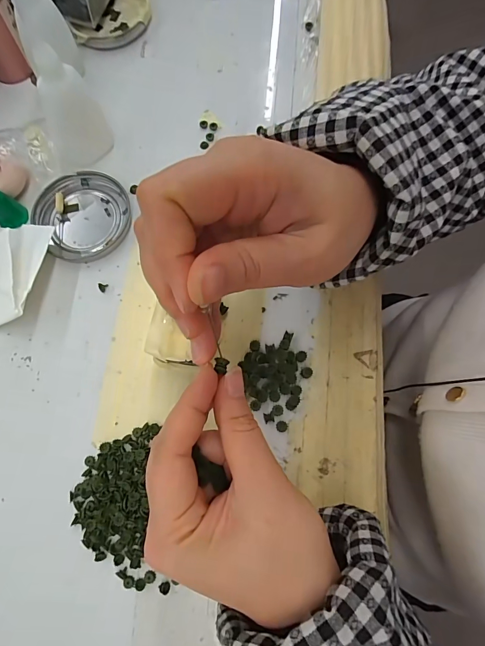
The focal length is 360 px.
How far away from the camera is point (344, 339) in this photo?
26.5cm

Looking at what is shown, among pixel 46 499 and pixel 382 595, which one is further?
pixel 46 499

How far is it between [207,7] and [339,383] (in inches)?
15.36

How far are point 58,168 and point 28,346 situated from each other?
0.152m

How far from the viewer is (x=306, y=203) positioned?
0.145 m

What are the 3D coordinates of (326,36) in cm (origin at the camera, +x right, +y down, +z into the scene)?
(7.4, -25.8, 35.8)

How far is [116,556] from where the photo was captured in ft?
0.688

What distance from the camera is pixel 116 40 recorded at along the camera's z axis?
1.161 feet

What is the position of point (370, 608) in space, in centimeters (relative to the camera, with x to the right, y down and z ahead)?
(4.7, 10.7, 12.6)

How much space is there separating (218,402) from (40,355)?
0.169m

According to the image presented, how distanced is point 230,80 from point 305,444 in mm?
327

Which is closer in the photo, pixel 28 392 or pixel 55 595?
pixel 55 595

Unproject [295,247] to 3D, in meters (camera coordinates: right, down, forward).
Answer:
(0.020, -0.029, 0.148)

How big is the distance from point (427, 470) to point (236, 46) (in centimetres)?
39.5

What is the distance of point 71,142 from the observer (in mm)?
290

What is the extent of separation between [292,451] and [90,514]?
0.140 metres

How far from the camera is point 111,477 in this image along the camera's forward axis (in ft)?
0.727

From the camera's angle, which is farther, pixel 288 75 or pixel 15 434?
pixel 288 75

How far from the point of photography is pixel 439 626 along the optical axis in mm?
354

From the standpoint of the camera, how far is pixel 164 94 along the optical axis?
0.342 meters

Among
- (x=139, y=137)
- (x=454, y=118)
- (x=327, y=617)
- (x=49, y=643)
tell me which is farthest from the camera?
(x=139, y=137)

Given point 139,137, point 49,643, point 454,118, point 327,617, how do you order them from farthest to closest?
point 139,137
point 454,118
point 49,643
point 327,617

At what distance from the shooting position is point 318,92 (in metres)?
0.347
